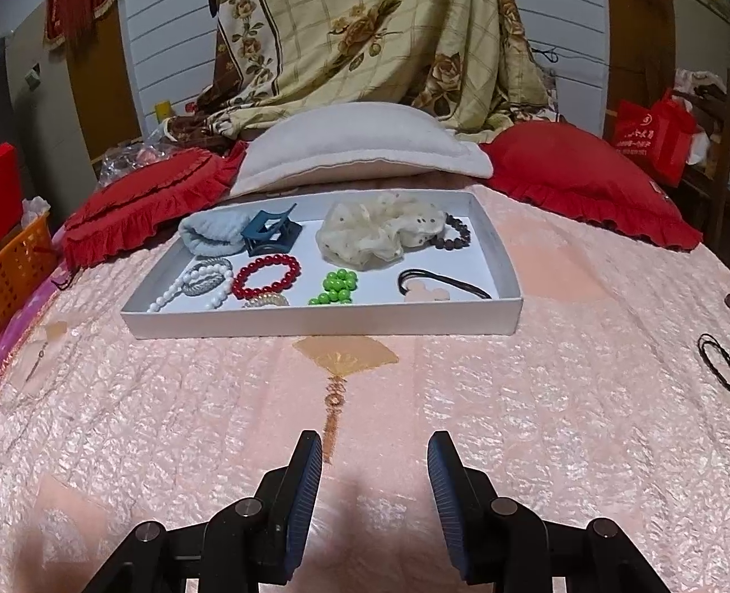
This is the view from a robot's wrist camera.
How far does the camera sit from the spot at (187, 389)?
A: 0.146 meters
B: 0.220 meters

B

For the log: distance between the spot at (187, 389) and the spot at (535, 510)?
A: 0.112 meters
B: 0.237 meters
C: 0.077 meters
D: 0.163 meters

B

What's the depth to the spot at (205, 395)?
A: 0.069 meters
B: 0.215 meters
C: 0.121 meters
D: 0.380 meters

B

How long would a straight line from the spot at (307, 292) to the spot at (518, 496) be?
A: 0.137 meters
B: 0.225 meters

B

